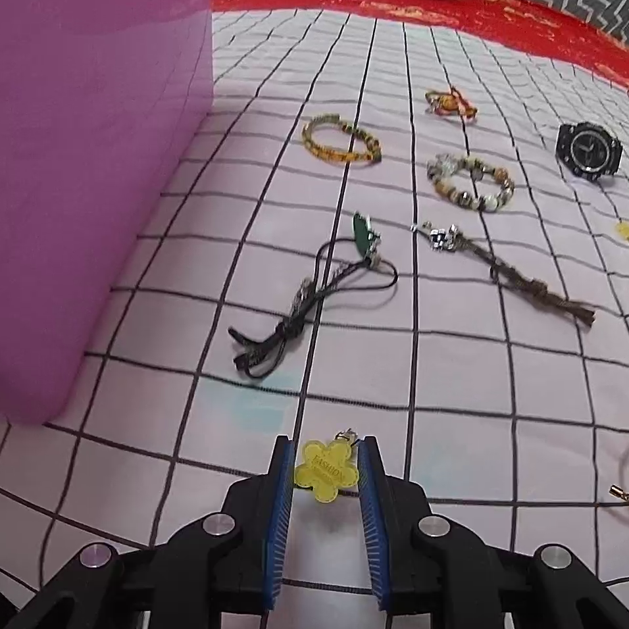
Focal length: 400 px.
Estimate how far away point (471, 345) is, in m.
0.184
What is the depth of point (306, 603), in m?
0.126
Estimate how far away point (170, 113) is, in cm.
20.8
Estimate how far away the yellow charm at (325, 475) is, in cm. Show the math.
True size ≈ 1.7 cm
Opposite edges: (322, 443), (328, 502)
Apparent size = √((328 - 322)² + (502 - 443)²) = 59 px
Depth = focal length × true size / apparent size = 400 × 1.7 / 59 = 11.5 cm
